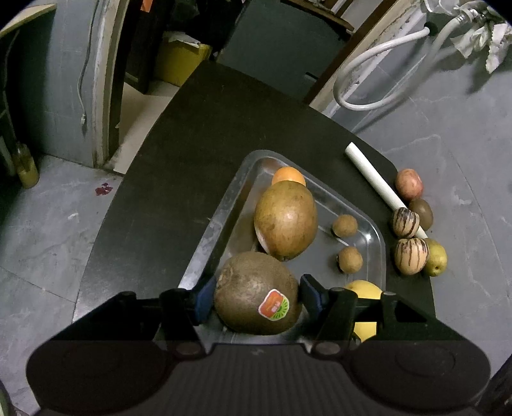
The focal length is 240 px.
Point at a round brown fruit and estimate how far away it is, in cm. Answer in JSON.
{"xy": [285, 214], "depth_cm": 17.7}
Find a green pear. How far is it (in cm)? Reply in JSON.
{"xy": [438, 259], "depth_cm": 30.0}
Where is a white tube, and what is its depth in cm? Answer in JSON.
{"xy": [352, 150], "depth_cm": 35.5}
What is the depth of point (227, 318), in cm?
13.8
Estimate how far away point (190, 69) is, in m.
1.28
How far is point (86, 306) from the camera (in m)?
0.12
